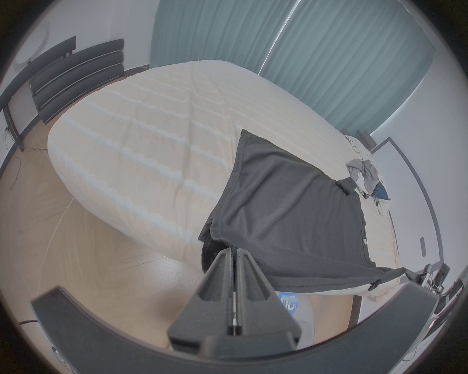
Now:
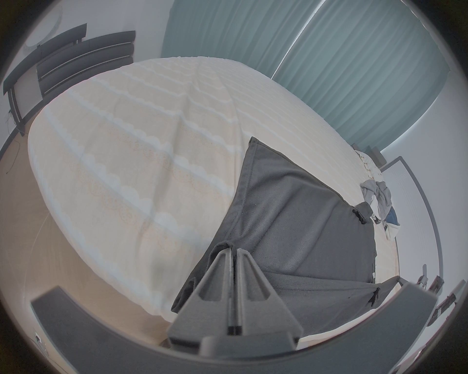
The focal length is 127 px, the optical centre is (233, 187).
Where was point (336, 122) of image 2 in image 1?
[325, 109]
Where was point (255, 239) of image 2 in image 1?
[249, 193]
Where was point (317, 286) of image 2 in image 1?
[302, 232]
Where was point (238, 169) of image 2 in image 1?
[234, 152]
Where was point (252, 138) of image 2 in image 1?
[243, 130]
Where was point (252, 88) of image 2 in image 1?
[240, 87]
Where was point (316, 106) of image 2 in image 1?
[304, 95]
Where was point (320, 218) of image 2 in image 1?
[300, 184]
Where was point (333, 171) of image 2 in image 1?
[315, 152]
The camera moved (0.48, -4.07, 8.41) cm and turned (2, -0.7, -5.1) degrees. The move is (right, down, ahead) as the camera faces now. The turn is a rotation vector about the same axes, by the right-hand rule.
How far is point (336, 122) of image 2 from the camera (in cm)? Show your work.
In image 1: (325, 109)
Lens distortion: too large to triangulate
Depth ~ 115.6 cm
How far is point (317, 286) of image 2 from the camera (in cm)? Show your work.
In image 1: (302, 232)
Lens distortion: too large to triangulate
Depth ~ 13.7 cm
